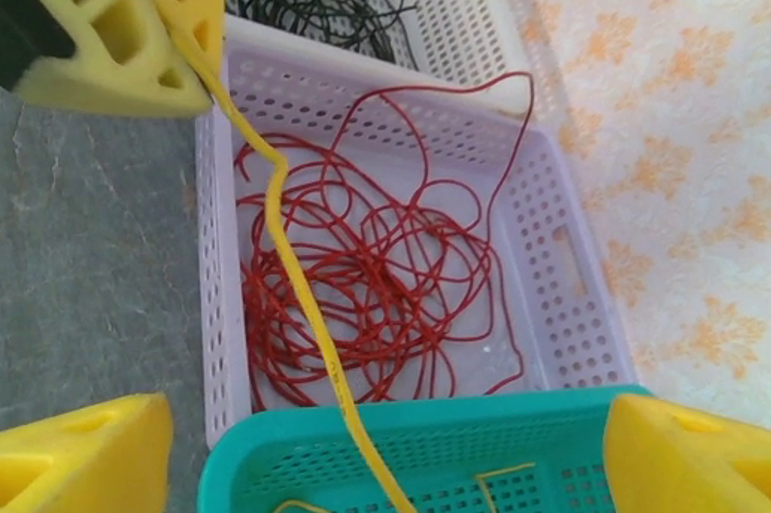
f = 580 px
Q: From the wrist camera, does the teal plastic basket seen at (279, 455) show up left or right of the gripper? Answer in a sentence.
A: For alignment with the teal plastic basket, the direction of travel is left.
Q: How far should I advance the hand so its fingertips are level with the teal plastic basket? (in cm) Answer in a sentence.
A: The gripper's remaining advance to be level with the teal plastic basket is 13.0 cm.
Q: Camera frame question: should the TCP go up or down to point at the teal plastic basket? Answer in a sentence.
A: In image space, the end effector points at the teal plastic basket after moving down.
